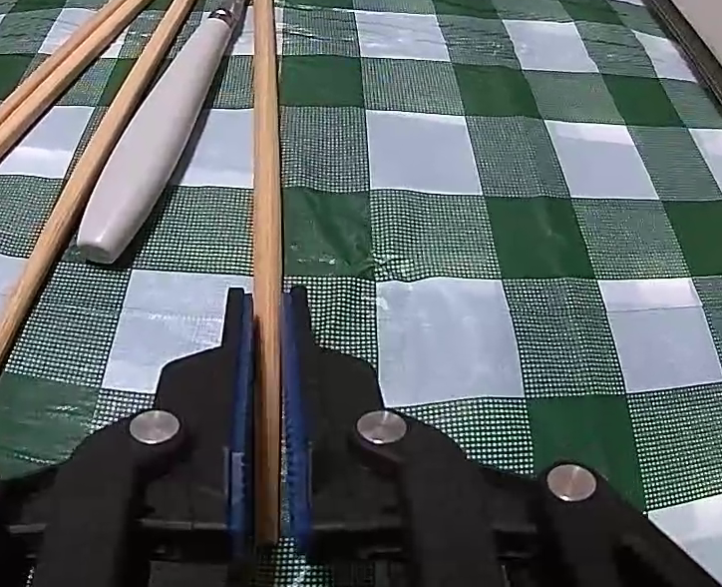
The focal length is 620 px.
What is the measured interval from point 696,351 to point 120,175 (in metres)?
0.152

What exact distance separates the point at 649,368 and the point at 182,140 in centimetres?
13.3

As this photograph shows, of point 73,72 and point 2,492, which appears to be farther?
point 73,72

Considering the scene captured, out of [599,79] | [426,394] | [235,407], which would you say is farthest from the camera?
[599,79]

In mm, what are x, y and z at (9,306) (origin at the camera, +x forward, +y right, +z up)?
(123, -79, -6)

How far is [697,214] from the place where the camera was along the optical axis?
0.166 metres

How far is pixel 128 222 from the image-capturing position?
137mm

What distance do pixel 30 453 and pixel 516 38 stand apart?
0.204 m

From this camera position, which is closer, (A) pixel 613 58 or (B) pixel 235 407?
(B) pixel 235 407

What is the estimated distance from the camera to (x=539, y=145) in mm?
176

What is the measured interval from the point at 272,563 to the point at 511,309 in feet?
0.252

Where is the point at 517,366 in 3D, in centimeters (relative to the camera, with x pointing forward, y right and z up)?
(13.3, 3.5, -1.7)

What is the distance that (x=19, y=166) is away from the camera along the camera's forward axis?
0.500ft

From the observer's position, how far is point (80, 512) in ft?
0.215

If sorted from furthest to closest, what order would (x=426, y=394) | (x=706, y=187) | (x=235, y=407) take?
(x=706, y=187) > (x=426, y=394) > (x=235, y=407)

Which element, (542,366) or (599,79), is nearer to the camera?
(542,366)

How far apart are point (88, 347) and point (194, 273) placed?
0.031 meters

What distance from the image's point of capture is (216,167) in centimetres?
16.0

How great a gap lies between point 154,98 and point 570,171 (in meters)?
0.123

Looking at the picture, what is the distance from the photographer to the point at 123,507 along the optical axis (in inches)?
2.67

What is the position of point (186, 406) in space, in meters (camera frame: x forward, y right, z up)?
(0.090, -0.026, -0.018)

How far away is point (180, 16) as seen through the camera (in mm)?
198

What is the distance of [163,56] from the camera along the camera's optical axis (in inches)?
7.29
